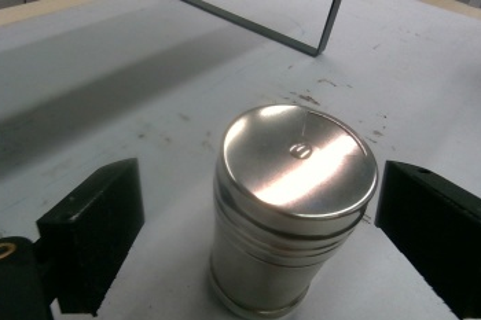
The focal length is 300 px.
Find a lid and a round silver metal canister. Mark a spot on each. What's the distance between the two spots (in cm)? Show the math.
Lid: at (298, 164), depth ≈ 7.2 cm
Round silver metal canister: at (294, 184), depth ≈ 6.7 cm
Gap across the image ≈ 0.5 cm
Depth gap = 7.2 - 6.7 = 0.5 cm
Straight-line distance = √(gap across the image² + depth gap²) = √(0.5² + 0.5²) = 0.7 cm
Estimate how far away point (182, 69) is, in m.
0.24
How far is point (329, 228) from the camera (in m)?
0.07
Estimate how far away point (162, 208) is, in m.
0.15
